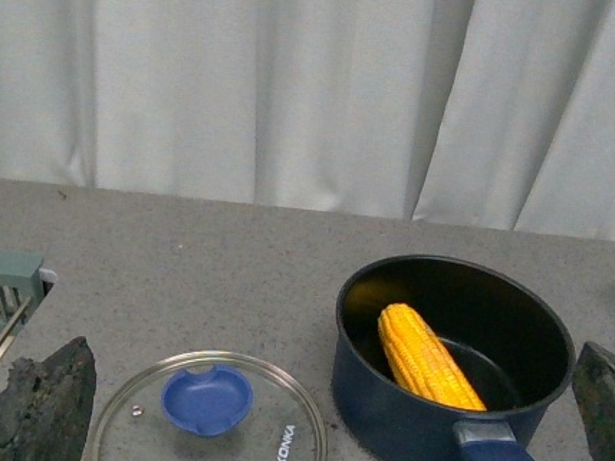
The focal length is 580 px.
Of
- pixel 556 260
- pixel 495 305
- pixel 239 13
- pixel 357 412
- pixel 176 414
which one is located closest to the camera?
pixel 176 414

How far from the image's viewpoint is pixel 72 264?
23.04 inches

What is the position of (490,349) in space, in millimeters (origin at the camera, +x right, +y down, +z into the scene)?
(156, 102, 494)

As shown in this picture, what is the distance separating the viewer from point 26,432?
0.07 meters

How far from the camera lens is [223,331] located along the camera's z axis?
51.7cm

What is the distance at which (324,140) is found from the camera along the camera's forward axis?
0.68m

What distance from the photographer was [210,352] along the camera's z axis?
0.48 m

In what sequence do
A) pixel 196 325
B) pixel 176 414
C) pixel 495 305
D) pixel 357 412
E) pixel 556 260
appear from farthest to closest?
pixel 556 260 > pixel 196 325 > pixel 495 305 > pixel 357 412 > pixel 176 414

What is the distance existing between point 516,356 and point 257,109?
0.39 m

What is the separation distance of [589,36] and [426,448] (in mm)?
460

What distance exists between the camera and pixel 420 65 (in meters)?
0.61

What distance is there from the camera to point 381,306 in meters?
0.49

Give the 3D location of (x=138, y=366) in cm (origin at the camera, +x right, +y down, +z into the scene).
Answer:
(-14.1, 11.4, 46.8)

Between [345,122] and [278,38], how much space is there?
11.9 cm

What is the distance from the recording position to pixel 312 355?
50.0 centimetres

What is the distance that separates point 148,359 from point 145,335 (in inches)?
1.25

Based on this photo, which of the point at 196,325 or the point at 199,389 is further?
the point at 196,325

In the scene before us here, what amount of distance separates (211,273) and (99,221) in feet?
0.55

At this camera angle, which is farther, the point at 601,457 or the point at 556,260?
the point at 556,260

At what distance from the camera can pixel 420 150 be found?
2.219 feet

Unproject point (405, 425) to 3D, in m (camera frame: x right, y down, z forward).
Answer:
(0.064, 0.127, 0.372)

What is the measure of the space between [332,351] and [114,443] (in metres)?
0.20
